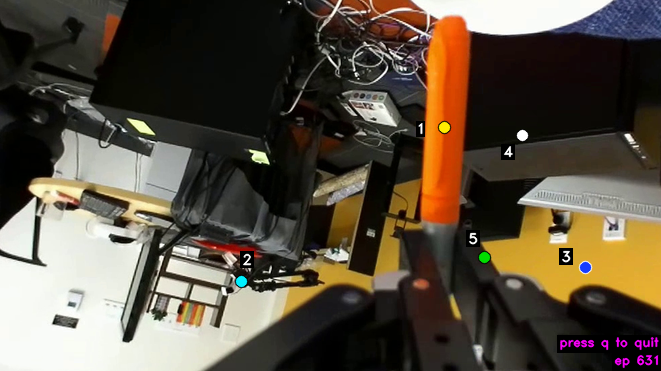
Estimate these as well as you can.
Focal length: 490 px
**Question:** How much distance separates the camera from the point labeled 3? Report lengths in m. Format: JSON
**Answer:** {"estimate_m": 1.65}

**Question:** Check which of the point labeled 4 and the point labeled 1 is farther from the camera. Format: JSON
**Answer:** {"estimate": "point labeled 4"}

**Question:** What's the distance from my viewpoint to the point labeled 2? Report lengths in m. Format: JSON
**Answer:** {"estimate_m": 2.10}

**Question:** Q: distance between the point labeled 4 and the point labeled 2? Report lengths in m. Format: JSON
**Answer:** {"estimate_m": 1.34}

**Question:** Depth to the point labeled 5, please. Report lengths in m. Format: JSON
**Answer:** {"estimate_m": 0.14}

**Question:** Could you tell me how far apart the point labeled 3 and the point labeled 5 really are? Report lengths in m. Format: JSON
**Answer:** {"estimate_m": 1.74}

